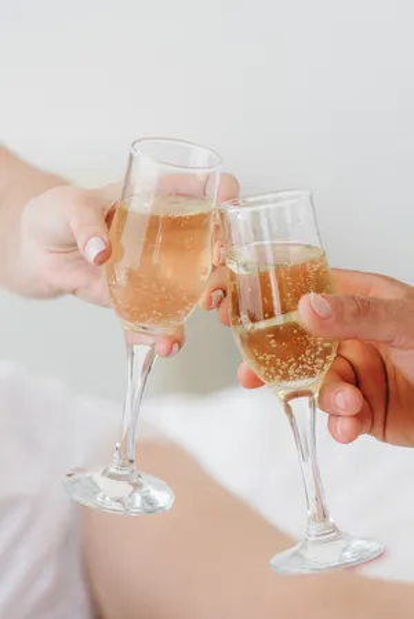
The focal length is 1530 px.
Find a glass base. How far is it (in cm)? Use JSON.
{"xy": [326, 554], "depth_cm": 82.5}
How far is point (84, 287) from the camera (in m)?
1.09
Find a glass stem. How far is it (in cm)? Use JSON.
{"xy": [311, 468], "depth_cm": 83.5}
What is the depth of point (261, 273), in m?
0.81
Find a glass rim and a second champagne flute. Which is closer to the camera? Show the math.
Glass rim: at (174, 142), depth ≈ 88.5 cm
Second champagne flute: at (286, 345), depth ≈ 80.2 cm
Comparison: 80.2 < 88.5
Answer: second champagne flute
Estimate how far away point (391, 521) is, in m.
1.06
